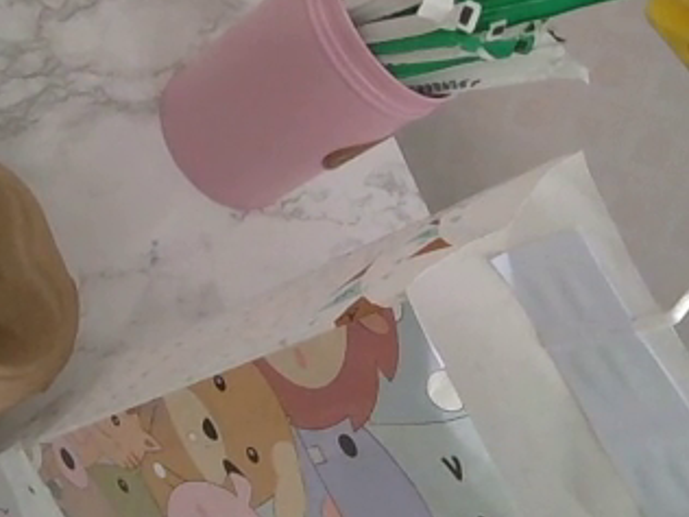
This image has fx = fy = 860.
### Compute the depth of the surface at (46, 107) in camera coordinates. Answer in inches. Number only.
18.2

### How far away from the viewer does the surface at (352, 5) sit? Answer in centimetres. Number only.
41.8

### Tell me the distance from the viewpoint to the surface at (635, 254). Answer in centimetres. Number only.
67.3

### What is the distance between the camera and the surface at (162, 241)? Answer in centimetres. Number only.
48.8

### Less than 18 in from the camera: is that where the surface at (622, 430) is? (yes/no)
yes

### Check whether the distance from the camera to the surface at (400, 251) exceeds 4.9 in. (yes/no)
yes

